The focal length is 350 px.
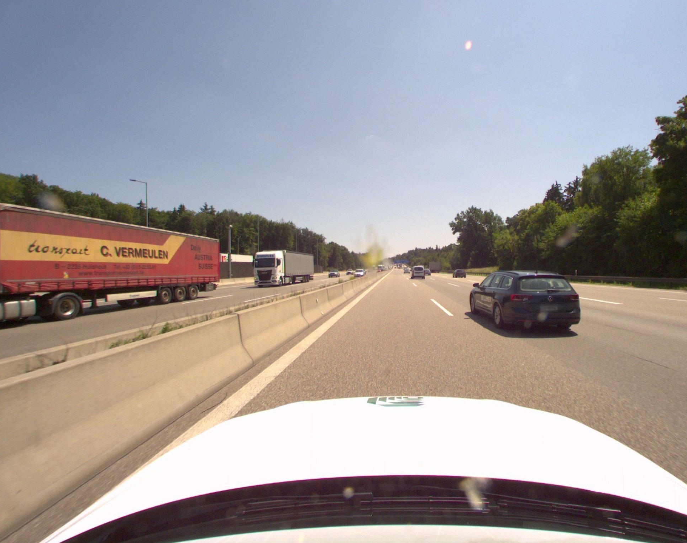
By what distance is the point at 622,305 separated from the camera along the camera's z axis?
472 inches

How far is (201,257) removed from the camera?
78.3 feet

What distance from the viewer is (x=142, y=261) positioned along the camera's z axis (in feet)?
61.4

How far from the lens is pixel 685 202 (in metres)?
25.4

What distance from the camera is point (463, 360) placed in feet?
17.7

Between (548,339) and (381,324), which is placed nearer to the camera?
(548,339)

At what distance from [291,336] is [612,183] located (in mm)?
44597

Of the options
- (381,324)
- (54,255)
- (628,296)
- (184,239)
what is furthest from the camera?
(184,239)

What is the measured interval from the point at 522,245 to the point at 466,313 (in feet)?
185

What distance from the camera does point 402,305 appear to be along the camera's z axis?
44.9ft

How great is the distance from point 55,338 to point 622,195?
48188 mm

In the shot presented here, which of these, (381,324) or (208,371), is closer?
(208,371)

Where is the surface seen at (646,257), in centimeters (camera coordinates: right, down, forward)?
(2955, -134, 2983)

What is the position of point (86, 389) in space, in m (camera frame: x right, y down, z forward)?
(-1.99, 0.92, 3.06)

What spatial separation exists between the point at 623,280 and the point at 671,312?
90.8 feet

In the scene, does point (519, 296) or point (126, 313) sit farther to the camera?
point (126, 313)

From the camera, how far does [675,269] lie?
1047 inches

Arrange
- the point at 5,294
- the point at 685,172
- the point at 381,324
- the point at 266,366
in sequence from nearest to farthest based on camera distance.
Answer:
the point at 266,366 → the point at 381,324 → the point at 5,294 → the point at 685,172

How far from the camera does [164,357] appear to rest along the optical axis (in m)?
3.98

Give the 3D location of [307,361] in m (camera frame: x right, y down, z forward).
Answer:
(-0.54, 1.45, 5.81)

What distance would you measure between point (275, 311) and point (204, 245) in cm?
1858

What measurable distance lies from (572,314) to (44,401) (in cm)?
707

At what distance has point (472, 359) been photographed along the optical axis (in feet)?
18.0
